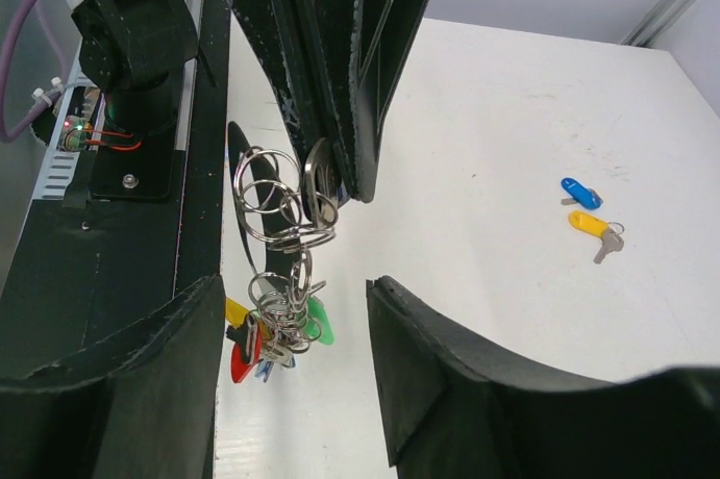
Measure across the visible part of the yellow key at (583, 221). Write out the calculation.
True size ≈ 3.9 cm
Opposite edges: (570, 215), (603, 231)
Size in the image = sqrt((603 - 570)^2 + (231 - 215)^2) = 37 px
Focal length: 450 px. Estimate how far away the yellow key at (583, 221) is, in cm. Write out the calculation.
Depth = focal length * true size / size in the image = 450 * 3.9 / 37 = 47.4 cm
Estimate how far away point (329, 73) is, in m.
0.124
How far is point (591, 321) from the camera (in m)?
0.424
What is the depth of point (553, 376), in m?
0.070
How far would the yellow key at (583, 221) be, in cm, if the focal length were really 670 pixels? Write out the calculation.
Depth = focal length * true size / size in the image = 670 * 3.9 / 37 = 70.6 cm
